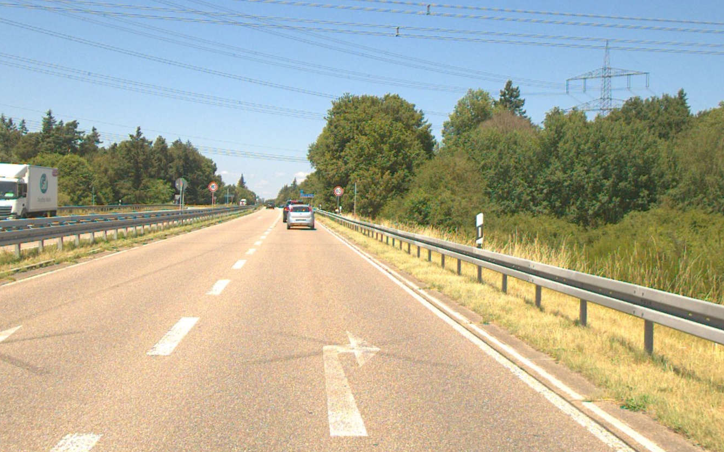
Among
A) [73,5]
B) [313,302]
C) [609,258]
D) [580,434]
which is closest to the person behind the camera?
[580,434]

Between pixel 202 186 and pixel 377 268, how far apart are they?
53.2 meters

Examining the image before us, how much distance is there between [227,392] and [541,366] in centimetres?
317

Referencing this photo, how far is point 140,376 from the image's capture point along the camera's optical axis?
7.83 meters

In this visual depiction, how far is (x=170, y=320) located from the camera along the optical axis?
11508 mm

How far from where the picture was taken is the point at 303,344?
32.1 feet

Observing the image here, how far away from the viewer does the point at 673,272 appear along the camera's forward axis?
1598 centimetres

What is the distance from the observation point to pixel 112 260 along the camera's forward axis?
75.3 feet

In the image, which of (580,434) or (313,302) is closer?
(580,434)

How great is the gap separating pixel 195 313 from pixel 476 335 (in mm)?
4088

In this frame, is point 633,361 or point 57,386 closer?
point 57,386

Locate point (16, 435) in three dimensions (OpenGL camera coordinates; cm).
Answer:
(-230, -133, -579)

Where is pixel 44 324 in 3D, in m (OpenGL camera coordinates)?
(-3.97, -1.19, -10.87)

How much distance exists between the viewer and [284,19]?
151 feet

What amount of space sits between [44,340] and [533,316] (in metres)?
6.25

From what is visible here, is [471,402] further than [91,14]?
No

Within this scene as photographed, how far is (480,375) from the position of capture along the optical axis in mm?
8219

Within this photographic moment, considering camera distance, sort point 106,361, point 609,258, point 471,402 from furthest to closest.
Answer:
point 609,258, point 106,361, point 471,402

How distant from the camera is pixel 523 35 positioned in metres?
49.4

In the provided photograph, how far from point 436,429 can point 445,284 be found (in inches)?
424

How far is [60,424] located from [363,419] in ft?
7.00

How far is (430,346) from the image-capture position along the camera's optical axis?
9910 millimetres

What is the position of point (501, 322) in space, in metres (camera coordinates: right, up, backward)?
(1.84, -1.22, -11.81)
